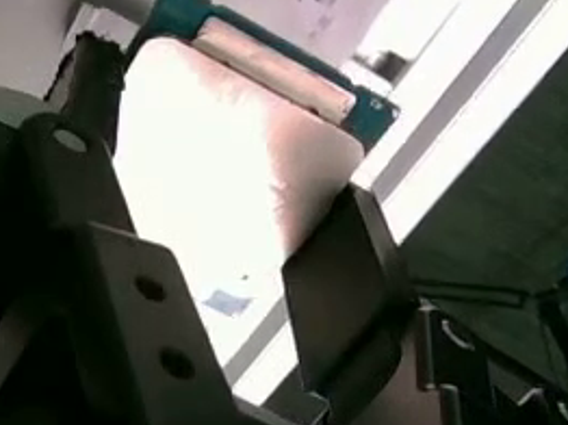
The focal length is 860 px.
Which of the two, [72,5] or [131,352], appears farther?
[72,5]

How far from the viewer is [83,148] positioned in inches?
4.37

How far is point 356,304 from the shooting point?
14.1cm

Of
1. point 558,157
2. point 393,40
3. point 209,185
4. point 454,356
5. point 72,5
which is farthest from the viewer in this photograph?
point 558,157

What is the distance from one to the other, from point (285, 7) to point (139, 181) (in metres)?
0.111

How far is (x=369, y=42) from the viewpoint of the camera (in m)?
0.259

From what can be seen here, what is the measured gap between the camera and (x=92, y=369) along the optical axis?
0.261 ft

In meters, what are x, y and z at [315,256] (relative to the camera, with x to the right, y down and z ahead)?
(0.005, 0.008, 0.158)

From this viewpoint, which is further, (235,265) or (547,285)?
(547,285)

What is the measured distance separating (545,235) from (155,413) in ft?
4.362

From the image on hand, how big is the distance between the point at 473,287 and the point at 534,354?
14.7 centimetres

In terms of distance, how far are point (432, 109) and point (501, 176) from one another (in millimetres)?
1044

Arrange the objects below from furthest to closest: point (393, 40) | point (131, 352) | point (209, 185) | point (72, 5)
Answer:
point (393, 40) > point (72, 5) > point (209, 185) > point (131, 352)

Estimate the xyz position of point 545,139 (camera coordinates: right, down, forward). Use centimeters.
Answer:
(35.9, -10.1, 125.5)

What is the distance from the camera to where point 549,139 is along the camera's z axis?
1.256 m

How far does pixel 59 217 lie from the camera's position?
0.094 metres

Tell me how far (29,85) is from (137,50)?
12.6 cm

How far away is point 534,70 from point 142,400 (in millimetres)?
219

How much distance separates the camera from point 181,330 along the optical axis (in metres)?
0.086

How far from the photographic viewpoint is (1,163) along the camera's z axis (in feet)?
0.353

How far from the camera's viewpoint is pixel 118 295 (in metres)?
0.084

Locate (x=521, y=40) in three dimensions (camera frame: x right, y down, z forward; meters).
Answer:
(0.068, -0.050, 0.261)

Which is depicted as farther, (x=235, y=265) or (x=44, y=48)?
(x=44, y=48)
